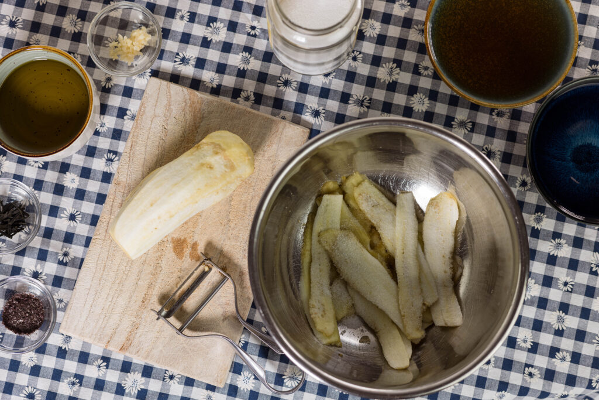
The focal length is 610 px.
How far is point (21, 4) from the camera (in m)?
0.55
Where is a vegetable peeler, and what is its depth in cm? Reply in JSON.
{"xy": [238, 350], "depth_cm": 51.8}
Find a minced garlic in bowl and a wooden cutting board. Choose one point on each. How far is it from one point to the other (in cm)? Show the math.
Minced garlic in bowl: pixel (129, 45), depth ~ 54.1 cm
Wooden cutting board: pixel (177, 255), depth ~ 52.8 cm
Offset across the image ~ 18.9 cm
Depth offset = 54.1 - 52.8 = 1.3 cm
Distance = sqrt(offset across the image**2 + depth offset**2) = sqrt(18.9**2 + 1.3**2) = 18.9 cm
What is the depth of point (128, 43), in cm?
54.1
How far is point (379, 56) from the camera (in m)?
0.55
